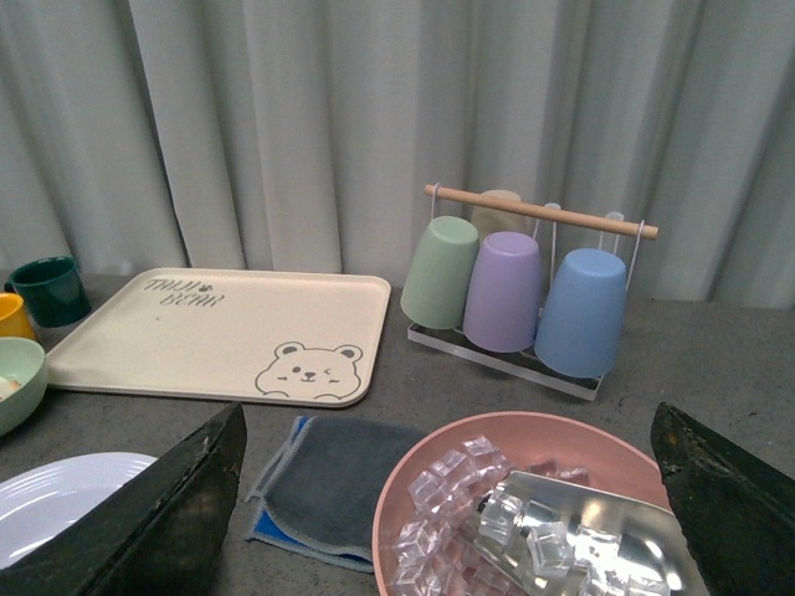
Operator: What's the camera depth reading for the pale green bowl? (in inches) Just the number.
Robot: 20.6
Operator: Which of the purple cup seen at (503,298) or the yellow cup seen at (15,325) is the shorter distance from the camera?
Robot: purple cup
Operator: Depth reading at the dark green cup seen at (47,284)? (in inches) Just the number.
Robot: 24.5
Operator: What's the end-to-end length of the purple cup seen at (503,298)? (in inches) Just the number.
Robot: 4.8
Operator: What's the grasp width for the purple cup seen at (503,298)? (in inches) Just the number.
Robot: 2.7
